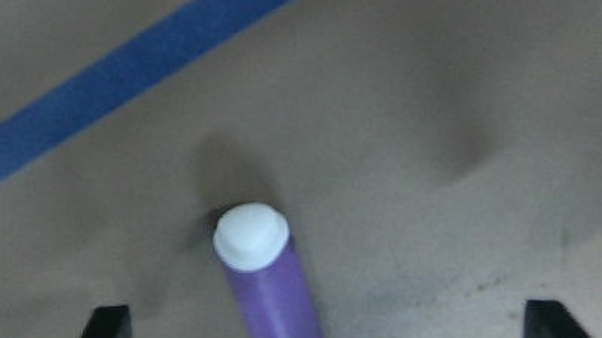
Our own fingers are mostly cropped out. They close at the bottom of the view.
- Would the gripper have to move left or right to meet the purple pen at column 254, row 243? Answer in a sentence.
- The side of the gripper that the purple pen at column 254, row 243 is on is the left.
